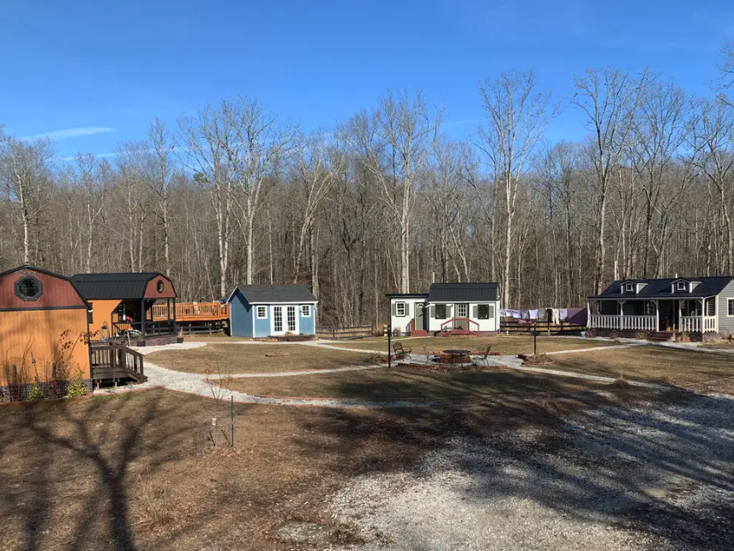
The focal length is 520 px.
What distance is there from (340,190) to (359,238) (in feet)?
15.7

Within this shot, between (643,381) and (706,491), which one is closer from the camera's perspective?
(706,491)

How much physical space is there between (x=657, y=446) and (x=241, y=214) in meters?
42.9

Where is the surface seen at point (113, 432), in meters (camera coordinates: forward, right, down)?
(10.46, -5.09, 3.15)

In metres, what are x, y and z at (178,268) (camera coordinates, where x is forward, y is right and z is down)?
(52.06, -18.83, -0.73)

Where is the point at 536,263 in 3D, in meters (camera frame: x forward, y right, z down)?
(52.94, 17.23, -1.26)

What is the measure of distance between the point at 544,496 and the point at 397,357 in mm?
13839

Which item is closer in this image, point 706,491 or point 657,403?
point 706,491

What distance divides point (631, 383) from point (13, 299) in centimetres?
1712

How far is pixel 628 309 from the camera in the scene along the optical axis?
31.3m

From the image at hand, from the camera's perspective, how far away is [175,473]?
26.2 ft

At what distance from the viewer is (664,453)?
9.03 metres

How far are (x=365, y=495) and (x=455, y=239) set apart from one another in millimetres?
41860

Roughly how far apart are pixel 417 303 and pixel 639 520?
28549 mm

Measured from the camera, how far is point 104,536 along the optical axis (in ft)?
19.6

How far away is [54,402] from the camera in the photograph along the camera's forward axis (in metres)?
13.1

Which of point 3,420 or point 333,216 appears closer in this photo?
point 3,420

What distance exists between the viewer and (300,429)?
10.6 metres

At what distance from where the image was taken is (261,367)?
19156 millimetres

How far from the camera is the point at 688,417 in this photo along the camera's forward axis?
11539 mm

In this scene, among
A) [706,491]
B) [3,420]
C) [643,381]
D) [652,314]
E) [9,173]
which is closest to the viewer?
[706,491]

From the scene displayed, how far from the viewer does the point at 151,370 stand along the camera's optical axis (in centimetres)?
1825

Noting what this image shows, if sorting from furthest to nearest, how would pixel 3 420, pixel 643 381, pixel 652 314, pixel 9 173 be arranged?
1. pixel 9 173
2. pixel 652 314
3. pixel 643 381
4. pixel 3 420
